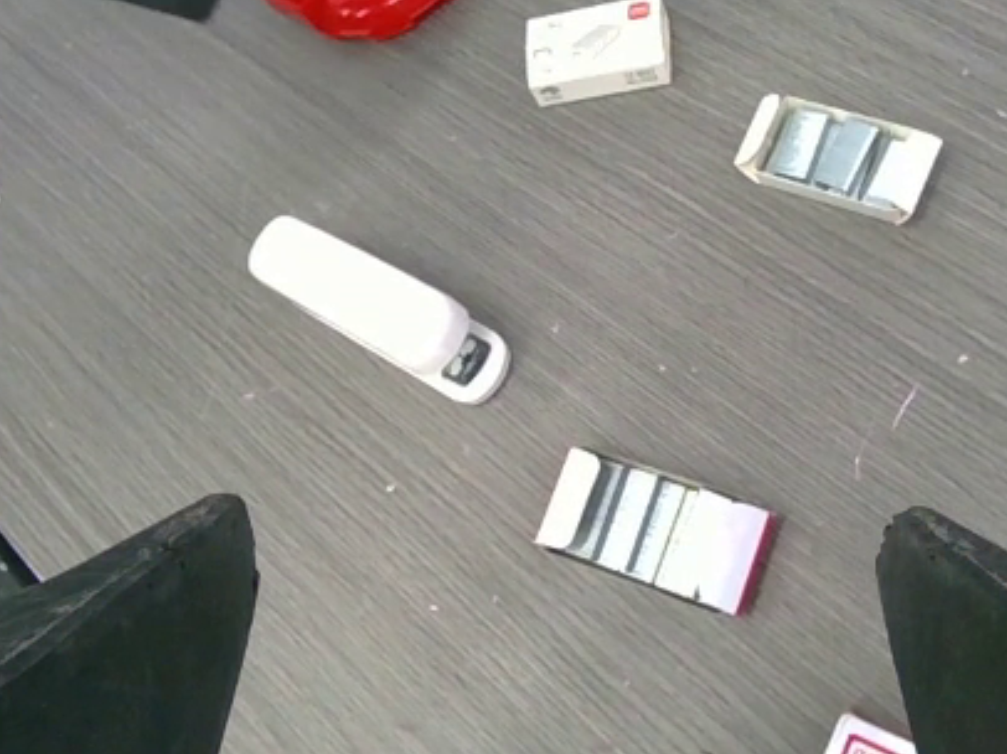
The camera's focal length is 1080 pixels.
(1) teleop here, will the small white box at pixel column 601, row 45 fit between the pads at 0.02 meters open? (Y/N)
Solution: N
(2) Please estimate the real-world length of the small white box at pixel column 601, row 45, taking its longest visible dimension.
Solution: ~0.056 meters
